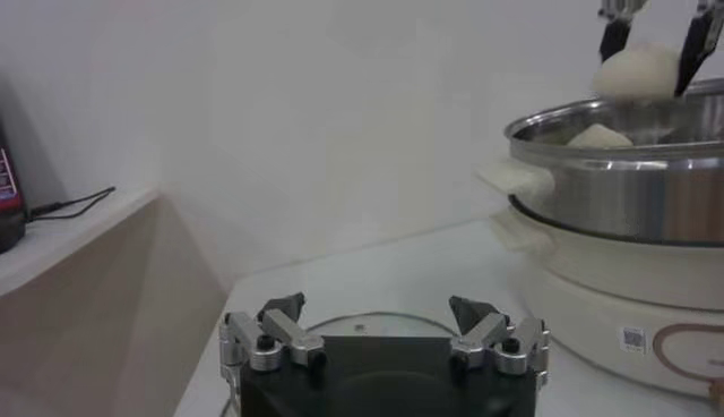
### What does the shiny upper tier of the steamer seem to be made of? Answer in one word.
Metal

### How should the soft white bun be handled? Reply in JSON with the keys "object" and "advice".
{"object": "white bun", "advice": "Grip it gently from both sides so it isn't squashed, and lower it slowly before letting go."}

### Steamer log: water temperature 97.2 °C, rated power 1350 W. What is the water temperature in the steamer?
It is 97.2 °C.

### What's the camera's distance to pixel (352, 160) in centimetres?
The camera is 66.5 cm from pixel (352, 160).

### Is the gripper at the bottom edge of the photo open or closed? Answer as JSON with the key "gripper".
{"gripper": "open"}

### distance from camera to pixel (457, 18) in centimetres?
It's about 60.1 cm away.

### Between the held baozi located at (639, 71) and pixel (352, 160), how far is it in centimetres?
Roughly 42.3 cm.

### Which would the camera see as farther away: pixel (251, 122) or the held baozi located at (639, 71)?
Pixel (251, 122) is the farther one.

